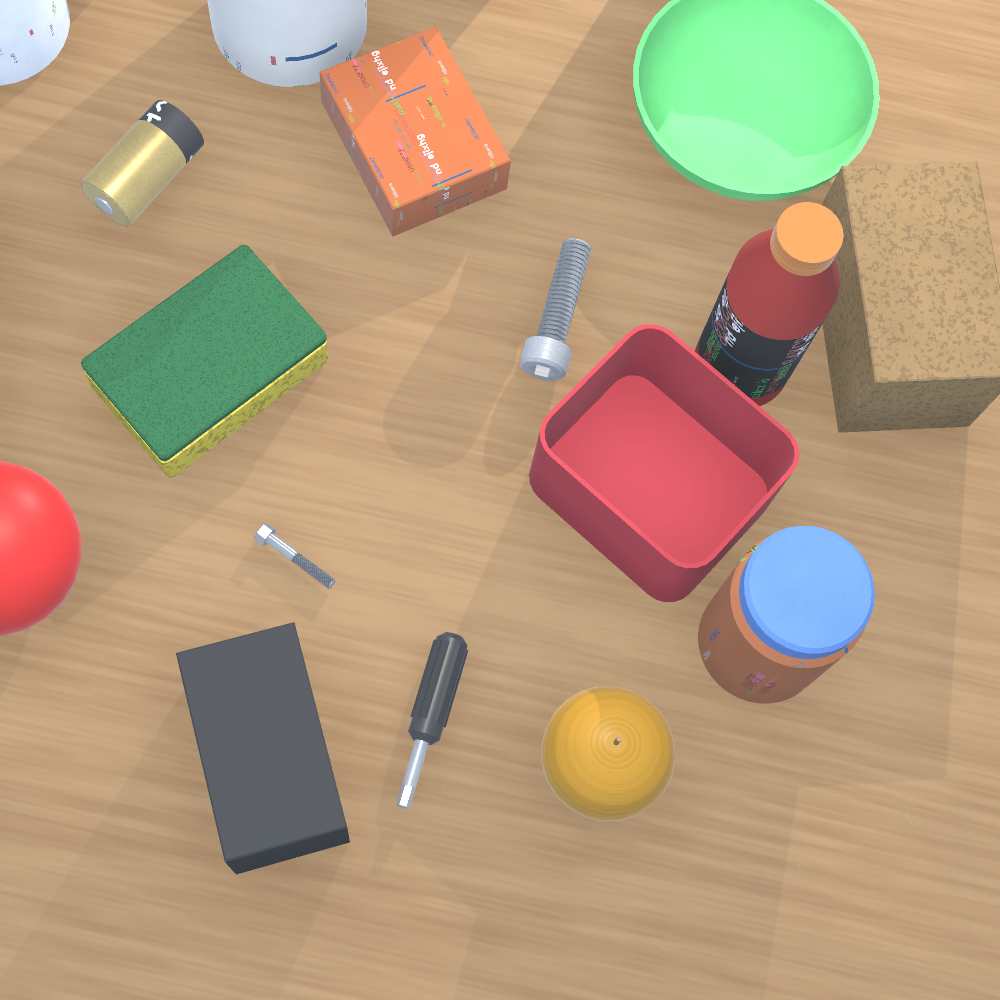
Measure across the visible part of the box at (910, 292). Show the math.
Physical size ≈ 13.5 cm
Edge pixels: (906, 164), (915, 428)
Size in pixels = sqrt((915 - 906)^2 + (428 - 164)^2) = 264 px
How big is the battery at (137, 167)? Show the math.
Physical size ≈ 6.6 cm
Edge pixels: (100, 209), (185, 115)
Size in pixels = sqrt((185 - 100)^2 + (209 - 115)^2) = 127 px
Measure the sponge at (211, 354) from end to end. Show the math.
Physical size ≈ 10.6 cm
Edge pixels: (122, 422), (291, 295)
Size in pixels = sqrt((291 - 122)^2 + (422 - 295)^2) = 211 px
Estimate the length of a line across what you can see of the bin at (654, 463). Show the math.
Physical size ≈ 10.6 cm
Edge pixels: (587, 540), (728, 381)
Size in pixels = sqrt((728 - 587)^2 + (540 - 381)^2) = 213 px
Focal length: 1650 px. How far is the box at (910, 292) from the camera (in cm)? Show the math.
Depth = focal length * physical size / size in pixels = 1650 * 13.5 / 264 = 84.4 cm
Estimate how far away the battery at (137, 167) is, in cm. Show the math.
Depth = focal length * physical size / size in pixels = 1650 * 6.6 / 127 = 85.7 cm
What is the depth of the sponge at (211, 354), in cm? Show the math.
Depth = focal length * physical size / size in pixels = 1650 * 10.6 / 211 = 82.9 cm
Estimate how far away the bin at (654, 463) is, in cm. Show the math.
Depth = focal length * physical size / size in pixels = 1650 * 10.6 / 213 = 82.1 cm
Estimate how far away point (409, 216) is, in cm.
86.6
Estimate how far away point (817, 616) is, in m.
0.717
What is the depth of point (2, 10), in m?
0.830
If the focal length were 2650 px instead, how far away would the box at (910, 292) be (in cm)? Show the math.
Depth = focal length * physical size / size in pixels = 2650 * 13.5 / 264 = 135.5 cm
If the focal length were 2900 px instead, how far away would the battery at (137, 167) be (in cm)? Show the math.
Depth = focal length * physical size / size in pixels = 2900 * 6.6 / 127 = 150.7 cm
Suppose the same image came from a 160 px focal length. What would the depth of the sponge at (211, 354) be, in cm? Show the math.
Depth = focal length * physical size / size in pixels = 160 * 10.6 / 211 = 8.0 cm
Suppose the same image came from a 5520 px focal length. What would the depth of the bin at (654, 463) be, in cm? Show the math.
Depth = focal length * physical size / size in pixels = 5520 * 10.6 / 213 = 274.7 cm
